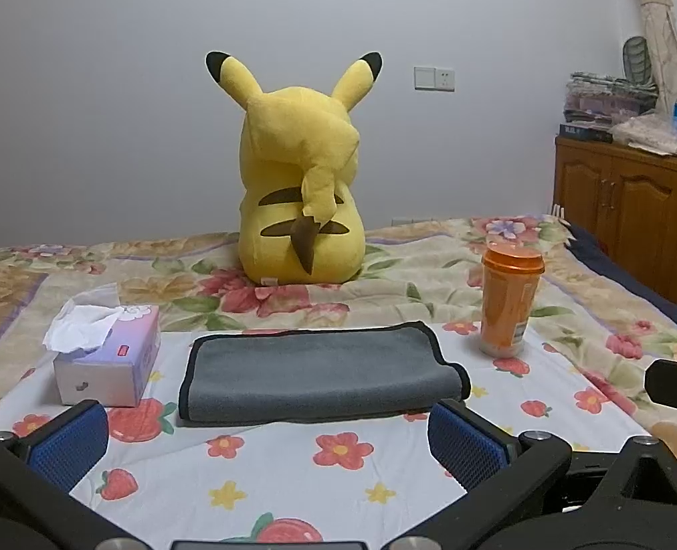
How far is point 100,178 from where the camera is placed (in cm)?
169.9

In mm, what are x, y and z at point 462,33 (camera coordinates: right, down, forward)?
(519, -955, 1783)

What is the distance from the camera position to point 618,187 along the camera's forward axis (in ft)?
5.309

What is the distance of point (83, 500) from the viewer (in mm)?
332

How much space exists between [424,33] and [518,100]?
1.592ft

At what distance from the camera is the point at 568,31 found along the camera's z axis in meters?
1.832

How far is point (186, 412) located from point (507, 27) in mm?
1974

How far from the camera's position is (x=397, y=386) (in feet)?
1.632

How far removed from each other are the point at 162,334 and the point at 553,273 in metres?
0.781

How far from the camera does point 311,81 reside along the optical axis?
1.750 meters

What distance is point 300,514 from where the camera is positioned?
351 mm

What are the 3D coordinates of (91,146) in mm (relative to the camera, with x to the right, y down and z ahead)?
(-910, -490, 1653)

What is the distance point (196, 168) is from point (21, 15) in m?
0.957

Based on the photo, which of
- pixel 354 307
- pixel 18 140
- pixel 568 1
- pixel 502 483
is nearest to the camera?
pixel 502 483

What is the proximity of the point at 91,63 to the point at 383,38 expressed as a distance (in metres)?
1.099

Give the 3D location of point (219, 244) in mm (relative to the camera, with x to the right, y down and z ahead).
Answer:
(-259, -67, 1069)

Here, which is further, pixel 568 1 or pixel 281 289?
pixel 568 1

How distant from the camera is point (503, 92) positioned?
1886 mm

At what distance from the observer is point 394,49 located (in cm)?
176.5

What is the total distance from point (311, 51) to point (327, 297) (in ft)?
4.070

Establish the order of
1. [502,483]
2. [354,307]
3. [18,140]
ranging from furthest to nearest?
[18,140]
[354,307]
[502,483]

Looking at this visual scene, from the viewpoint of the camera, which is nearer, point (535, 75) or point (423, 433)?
point (423, 433)

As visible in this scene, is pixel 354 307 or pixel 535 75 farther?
pixel 535 75
